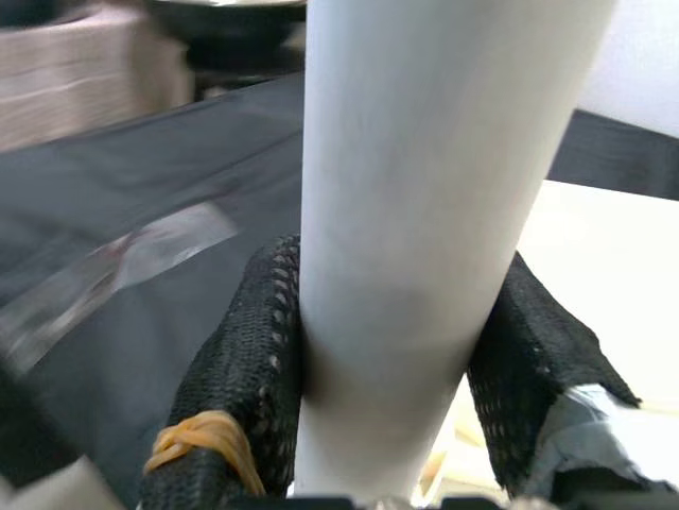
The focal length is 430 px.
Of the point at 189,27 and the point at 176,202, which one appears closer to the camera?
the point at 176,202

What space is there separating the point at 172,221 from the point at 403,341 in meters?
0.369

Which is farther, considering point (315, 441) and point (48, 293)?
point (48, 293)

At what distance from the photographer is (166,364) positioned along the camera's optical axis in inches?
10.91

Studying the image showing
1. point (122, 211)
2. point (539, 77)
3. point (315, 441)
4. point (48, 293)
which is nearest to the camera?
point (539, 77)

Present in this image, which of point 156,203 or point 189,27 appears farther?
point 189,27

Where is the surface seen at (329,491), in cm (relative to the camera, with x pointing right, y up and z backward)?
(-0.2, -5.1, -8.9)

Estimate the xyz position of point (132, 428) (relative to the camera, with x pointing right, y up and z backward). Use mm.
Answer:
(-120, -103, -244)

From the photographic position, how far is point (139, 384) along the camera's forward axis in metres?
0.265

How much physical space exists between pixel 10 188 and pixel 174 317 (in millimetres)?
245

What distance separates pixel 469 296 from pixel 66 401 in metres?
0.275

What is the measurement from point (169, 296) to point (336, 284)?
0.290m

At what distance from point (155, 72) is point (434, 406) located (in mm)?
1075

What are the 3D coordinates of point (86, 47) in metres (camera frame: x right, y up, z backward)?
(-0.498, 0.397, -0.835)

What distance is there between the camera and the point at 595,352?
6.1cm

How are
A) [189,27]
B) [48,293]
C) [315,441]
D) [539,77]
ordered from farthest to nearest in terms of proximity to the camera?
1. [189,27]
2. [48,293]
3. [315,441]
4. [539,77]

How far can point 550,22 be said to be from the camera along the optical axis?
2.00 inches

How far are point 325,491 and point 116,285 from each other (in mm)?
287

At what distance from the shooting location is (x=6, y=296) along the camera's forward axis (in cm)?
30.4

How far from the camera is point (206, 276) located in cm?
34.0

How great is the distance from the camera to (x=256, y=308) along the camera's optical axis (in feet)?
0.222

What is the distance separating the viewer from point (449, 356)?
0.225 feet

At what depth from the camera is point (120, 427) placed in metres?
0.244
